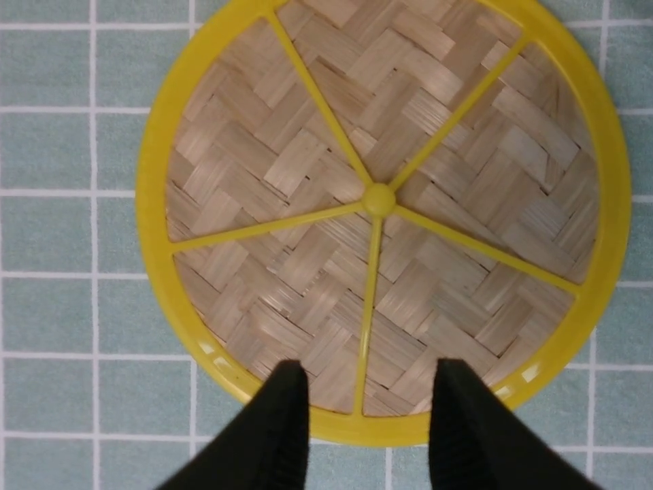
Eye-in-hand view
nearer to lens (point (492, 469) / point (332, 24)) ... point (492, 469)
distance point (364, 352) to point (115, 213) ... 13.5 cm
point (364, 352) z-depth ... 26.4 cm
